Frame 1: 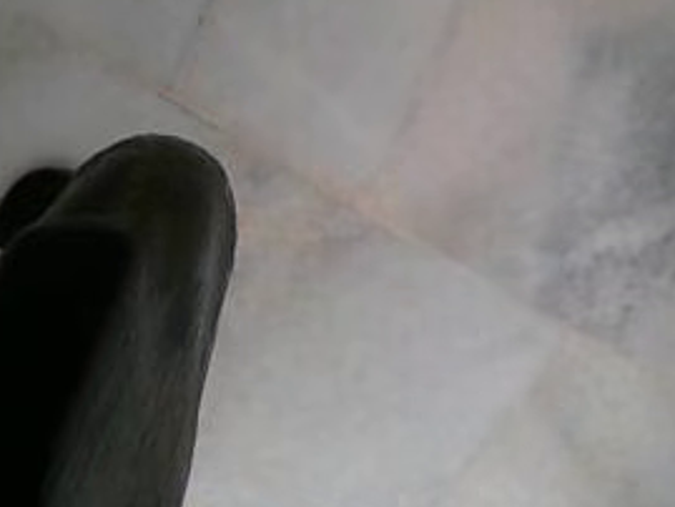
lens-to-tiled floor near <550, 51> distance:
25.5 in
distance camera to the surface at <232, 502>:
26.7 in
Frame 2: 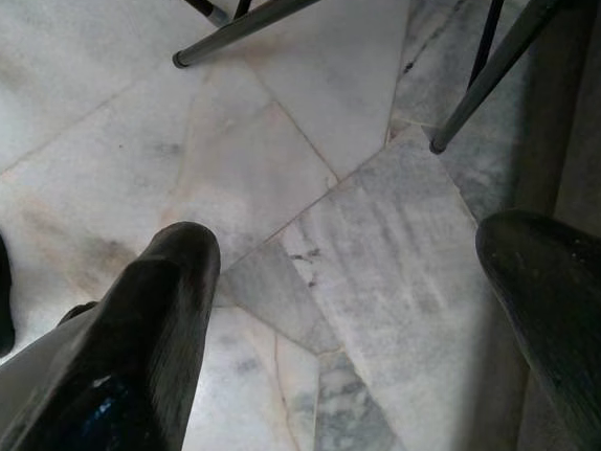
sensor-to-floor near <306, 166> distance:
25.7 in
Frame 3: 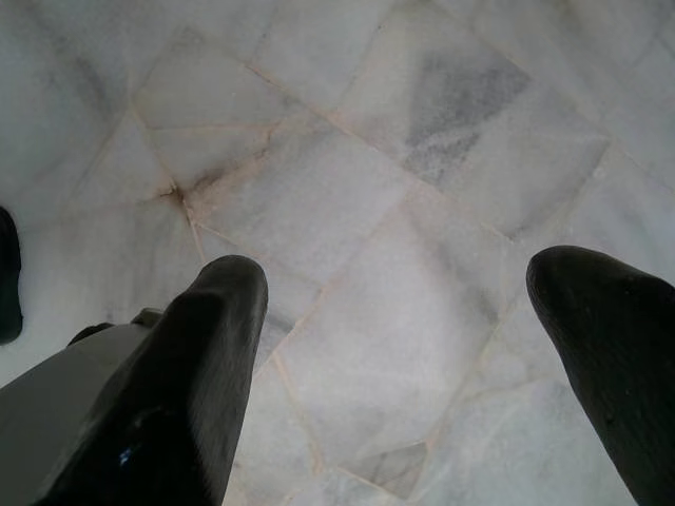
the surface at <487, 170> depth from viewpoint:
27.3 in
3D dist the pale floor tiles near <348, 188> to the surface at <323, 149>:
2.8 in
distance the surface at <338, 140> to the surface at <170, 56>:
10.6 in
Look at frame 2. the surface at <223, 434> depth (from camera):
25.1 in
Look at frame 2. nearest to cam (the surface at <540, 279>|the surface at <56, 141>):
the surface at <540, 279>
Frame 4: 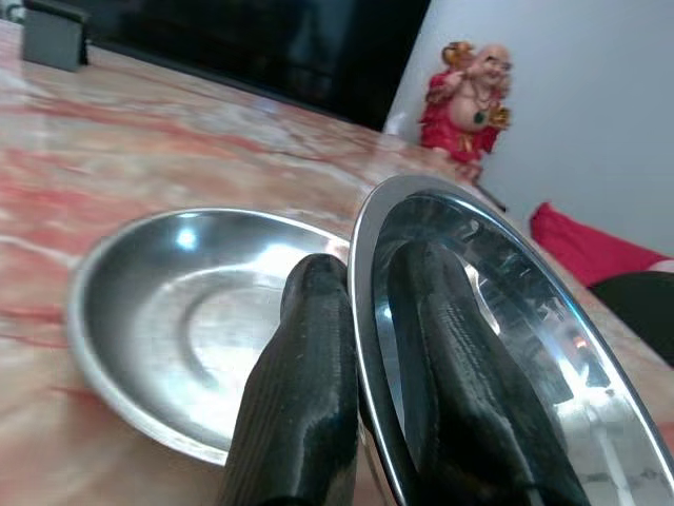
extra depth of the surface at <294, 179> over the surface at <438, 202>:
13.5 in
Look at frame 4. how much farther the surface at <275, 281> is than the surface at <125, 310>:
2.9 in
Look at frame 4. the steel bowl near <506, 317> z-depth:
7.0 in
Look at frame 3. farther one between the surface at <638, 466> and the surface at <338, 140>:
the surface at <338, 140>
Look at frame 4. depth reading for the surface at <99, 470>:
6.1 in
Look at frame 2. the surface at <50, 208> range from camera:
24.0 in
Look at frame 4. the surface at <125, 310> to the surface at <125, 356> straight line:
1.2 in
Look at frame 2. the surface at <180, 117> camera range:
24.9 in
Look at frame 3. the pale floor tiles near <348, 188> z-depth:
25.9 in
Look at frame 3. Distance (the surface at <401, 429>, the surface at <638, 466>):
26.3 in
